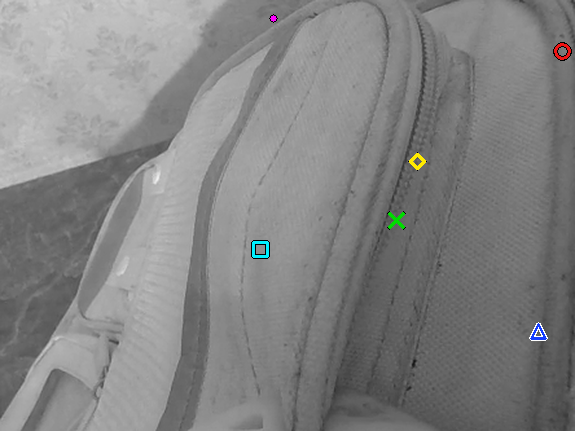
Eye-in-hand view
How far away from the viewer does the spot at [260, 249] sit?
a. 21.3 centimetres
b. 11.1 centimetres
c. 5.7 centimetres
b
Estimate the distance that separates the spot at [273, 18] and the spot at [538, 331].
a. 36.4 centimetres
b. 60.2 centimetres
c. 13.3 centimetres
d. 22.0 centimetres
a
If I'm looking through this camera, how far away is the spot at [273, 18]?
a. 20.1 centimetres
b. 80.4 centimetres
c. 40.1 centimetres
c
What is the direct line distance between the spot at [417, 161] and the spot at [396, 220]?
1.4 centimetres
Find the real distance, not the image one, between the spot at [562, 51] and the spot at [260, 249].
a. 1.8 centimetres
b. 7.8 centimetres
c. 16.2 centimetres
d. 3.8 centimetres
b
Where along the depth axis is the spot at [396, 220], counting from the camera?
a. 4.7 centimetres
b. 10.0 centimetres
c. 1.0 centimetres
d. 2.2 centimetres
b
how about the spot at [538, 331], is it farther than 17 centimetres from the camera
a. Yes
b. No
b
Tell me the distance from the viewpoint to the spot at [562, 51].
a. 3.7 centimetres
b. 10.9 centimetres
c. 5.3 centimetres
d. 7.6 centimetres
b
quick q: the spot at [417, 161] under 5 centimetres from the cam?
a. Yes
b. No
b
